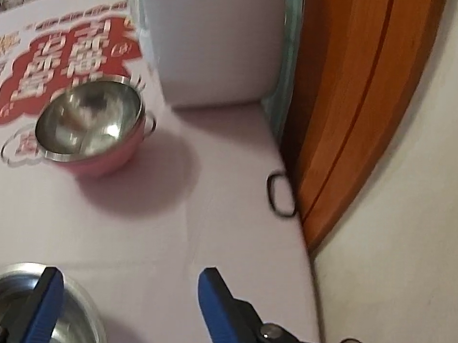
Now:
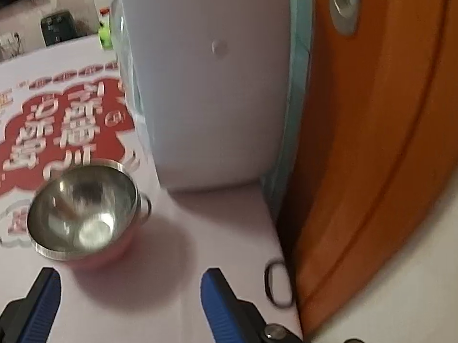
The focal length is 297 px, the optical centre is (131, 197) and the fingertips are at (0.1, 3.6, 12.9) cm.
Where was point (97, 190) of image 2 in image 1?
[103, 102]
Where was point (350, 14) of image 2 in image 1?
out of view
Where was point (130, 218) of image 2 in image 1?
[135, 126]
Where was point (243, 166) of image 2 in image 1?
[244, 85]
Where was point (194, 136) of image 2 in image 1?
[196, 50]
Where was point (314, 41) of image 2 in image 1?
out of view
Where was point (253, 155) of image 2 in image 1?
[253, 74]
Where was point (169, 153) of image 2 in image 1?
[173, 71]
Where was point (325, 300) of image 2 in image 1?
[324, 209]
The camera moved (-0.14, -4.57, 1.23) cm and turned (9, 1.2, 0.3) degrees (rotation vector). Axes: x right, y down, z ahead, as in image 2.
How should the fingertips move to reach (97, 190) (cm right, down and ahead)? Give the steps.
Same point in image 1: (103, 102)
Lens distortion: too large to triangulate
Depth by eye ~ 31.1 cm
Right of the camera = (x - centre x) * depth / focal length = (97 - 131) * 31.1 / 297 = -3.6 cm
Down from the camera = (y - centre y) * depth / focal length = (190 - 197) * 31.1 / 297 = -0.7 cm
Offset = (right, down, depth) - fingertips = (-3.6, -0.7, 31.1) - (0.1, 3.6, 12.9) = (-3.7, -4.3, 18.2) cm
Is that point where the fingertips would close? no
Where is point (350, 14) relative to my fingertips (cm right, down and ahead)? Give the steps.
Same point in image 1: out of view, so can't triangulate
Depth by eye ~ 12.2 cm
Right of the camera ~ 14.0 cm
Down from the camera ~ -11.7 cm
Offset = (right, down, depth) - fingertips = (14.0, -11.7, 12.2) - (0.1, 3.6, 12.9) = (13.9, -15.3, -0.7) cm
Is that point where the fingertips would close? no
